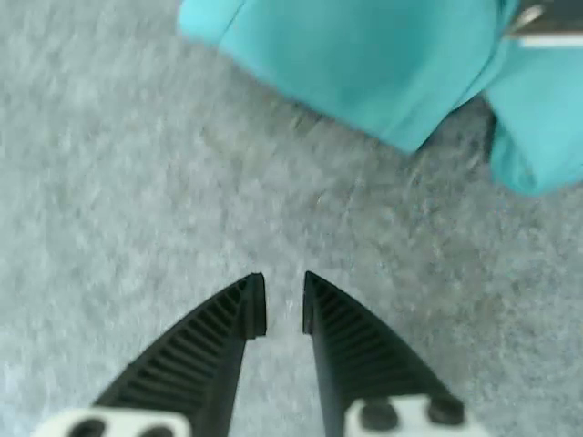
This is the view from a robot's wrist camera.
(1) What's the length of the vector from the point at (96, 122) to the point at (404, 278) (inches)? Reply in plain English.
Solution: 6.8 in
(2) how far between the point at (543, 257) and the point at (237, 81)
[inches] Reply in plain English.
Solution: approx 6.9 in
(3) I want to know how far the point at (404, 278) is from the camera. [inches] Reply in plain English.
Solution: I'd say 8.4 in.
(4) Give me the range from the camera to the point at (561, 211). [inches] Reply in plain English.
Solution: The point at (561, 211) sits about 8.0 in away.
